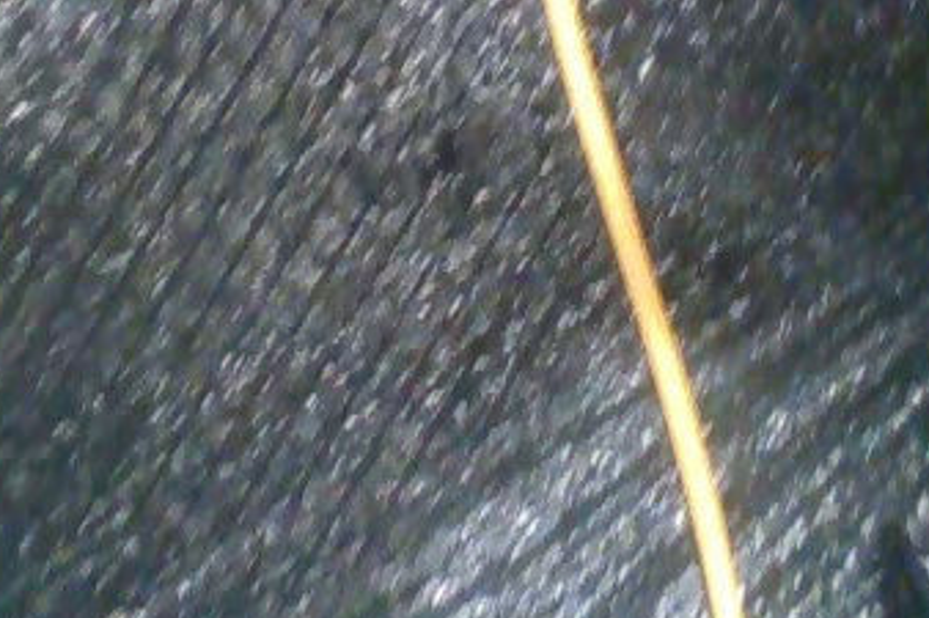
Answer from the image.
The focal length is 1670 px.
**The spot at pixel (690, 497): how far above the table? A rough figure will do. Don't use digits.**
zero centimetres

